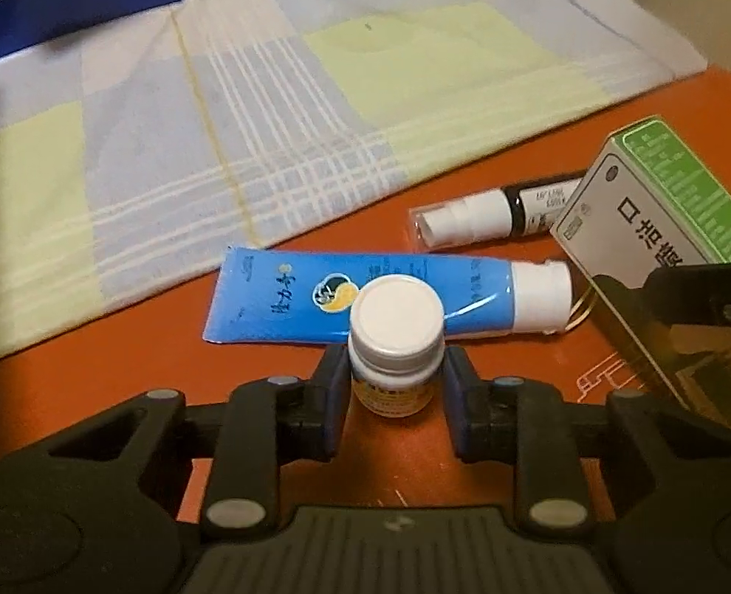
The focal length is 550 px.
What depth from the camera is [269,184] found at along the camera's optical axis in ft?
0.81

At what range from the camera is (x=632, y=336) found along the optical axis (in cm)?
18.1

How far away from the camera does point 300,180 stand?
250 mm

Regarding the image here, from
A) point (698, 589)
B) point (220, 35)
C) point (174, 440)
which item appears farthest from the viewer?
point (220, 35)

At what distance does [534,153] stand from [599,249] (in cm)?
10.3

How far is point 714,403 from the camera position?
157 mm

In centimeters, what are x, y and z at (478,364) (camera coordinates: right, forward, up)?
(4.3, 20.7, -2.6)

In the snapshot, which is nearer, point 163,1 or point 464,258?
point 464,258

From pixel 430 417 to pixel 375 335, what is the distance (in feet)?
0.23

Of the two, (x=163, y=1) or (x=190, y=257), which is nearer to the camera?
(x=190, y=257)

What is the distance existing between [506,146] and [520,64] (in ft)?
0.26

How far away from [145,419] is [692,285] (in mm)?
141

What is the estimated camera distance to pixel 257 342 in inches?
8.26

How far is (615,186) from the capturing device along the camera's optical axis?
168mm

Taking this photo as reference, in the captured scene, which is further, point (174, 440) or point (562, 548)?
point (174, 440)

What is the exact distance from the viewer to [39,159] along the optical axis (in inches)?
10.02

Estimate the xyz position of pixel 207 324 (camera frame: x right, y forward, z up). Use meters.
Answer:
(-0.062, 0.212, -0.012)

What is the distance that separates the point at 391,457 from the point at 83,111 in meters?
0.25

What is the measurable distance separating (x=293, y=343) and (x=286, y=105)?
0.14m

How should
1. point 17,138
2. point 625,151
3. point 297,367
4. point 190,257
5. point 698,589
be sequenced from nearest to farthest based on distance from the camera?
point 698,589
point 625,151
point 297,367
point 190,257
point 17,138

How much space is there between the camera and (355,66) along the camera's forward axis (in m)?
0.30

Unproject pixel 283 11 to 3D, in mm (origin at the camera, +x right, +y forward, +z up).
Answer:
(-59, 334, 191)

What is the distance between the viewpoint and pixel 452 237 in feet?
0.74
